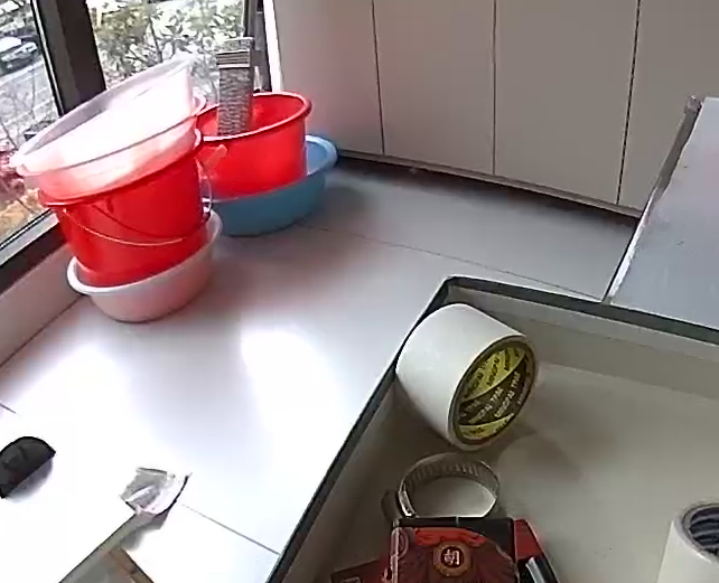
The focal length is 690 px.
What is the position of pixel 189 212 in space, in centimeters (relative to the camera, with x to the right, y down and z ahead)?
(-32.8, -16.6, 131.8)

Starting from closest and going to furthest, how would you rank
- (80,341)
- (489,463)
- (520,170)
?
(489,463) < (80,341) < (520,170)

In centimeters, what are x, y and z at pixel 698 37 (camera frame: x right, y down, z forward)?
(57.6, -50.5, 109.6)

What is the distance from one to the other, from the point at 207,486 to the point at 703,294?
2.639 ft

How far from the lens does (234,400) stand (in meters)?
1.117

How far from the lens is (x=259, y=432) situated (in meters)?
1.046

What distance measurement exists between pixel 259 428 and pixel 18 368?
601 mm

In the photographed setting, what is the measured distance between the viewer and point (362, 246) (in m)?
1.464

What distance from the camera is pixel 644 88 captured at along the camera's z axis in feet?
3.981

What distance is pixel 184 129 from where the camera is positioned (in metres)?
1.233

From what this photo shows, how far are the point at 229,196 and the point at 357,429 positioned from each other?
4.345ft

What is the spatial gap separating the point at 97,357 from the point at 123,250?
0.694 ft

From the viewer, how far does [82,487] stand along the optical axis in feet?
2.432

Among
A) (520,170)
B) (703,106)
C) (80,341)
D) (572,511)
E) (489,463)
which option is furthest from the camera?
(520,170)

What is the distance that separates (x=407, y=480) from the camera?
235 millimetres

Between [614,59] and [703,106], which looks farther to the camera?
[614,59]

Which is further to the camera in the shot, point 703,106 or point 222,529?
point 222,529

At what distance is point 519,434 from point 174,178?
1.106m

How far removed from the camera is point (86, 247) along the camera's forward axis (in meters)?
1.265

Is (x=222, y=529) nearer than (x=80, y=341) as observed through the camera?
Yes

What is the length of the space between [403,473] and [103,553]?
56.1cm

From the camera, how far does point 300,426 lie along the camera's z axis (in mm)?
1046

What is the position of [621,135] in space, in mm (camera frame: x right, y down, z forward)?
(502, -337, 1298)
